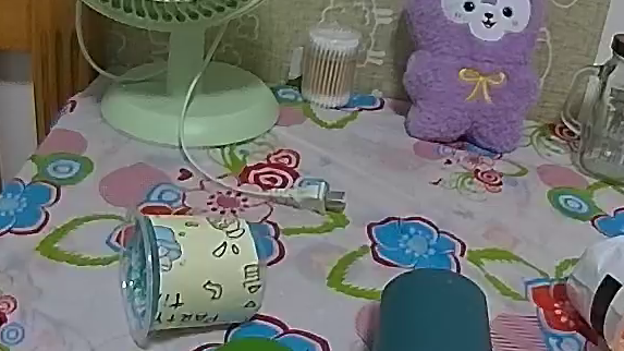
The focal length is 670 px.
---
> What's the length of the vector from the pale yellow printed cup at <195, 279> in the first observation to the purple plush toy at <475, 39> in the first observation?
Approximately 391 mm
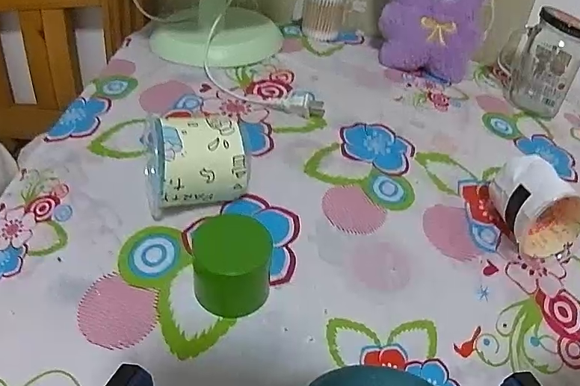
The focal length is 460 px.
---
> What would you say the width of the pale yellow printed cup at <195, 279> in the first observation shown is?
Approximately 68 mm
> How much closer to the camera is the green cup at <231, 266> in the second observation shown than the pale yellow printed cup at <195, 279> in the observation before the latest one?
92 mm
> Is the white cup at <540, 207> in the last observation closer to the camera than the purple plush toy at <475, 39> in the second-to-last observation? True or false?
True
